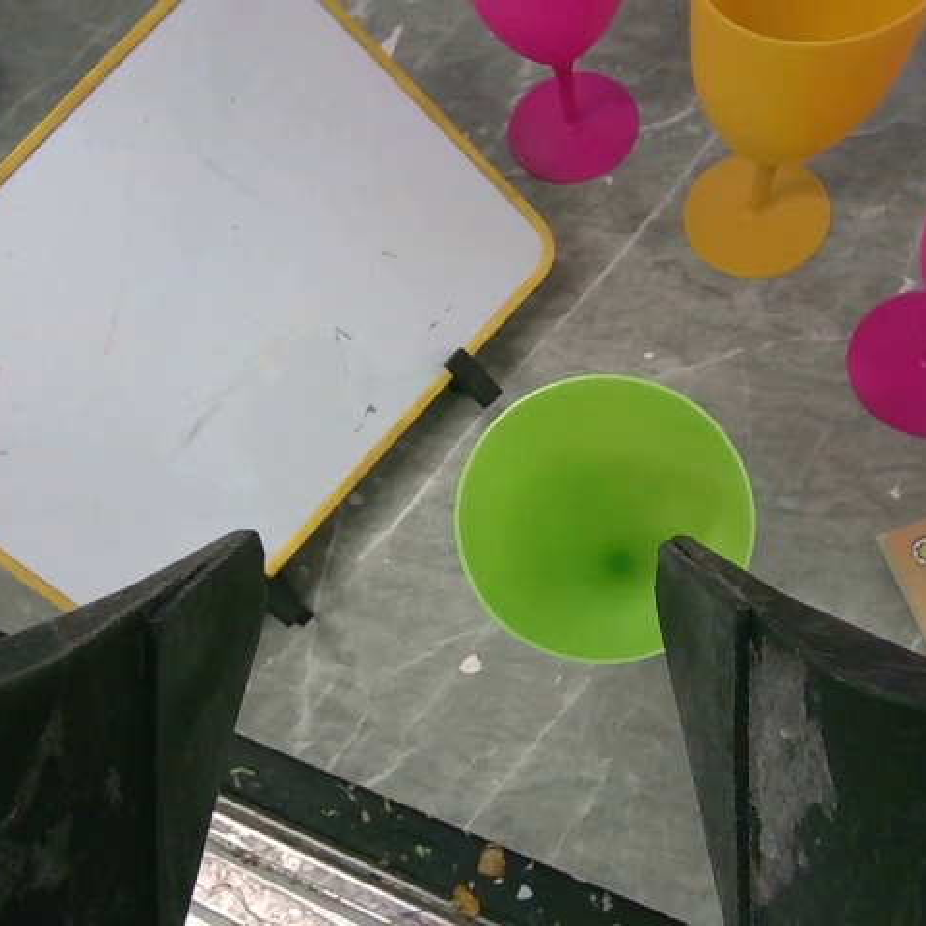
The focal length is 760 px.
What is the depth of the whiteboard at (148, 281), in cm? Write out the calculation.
Real span ~ 20.9 cm
Edges: (17, 152), (354, 483)
Apparent span = sqrt((354 - 17)**2 + (483 - 152)**2) = 472 px
Distance from the camera = focal length * real span / apparent span = 760 * 20.9 / 472 = 33.7 cm
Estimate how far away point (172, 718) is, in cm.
10.1
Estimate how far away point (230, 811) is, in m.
0.385
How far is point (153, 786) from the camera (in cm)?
9.5
